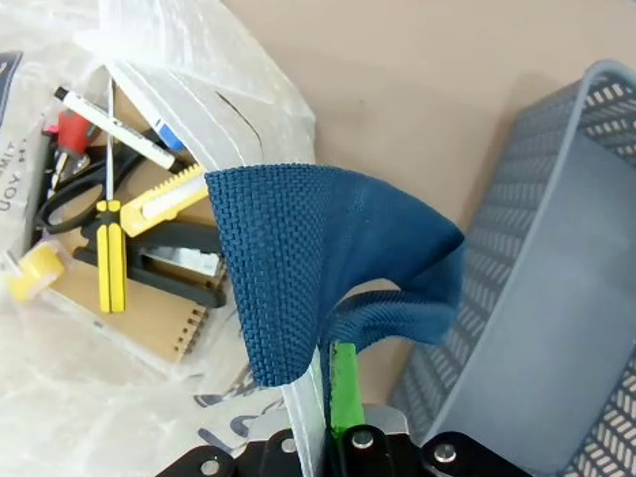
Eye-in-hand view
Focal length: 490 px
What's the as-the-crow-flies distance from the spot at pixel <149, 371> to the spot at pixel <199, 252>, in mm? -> 118 millimeters
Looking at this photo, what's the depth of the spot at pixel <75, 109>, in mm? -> 315 millimeters
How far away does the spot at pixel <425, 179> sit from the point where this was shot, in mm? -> 374 millimeters
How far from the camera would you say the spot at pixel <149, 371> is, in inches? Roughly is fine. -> 15 inches
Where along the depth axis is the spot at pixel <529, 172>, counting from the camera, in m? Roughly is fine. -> 0.29 meters
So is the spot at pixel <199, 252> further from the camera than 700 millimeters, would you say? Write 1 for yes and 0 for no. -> 0
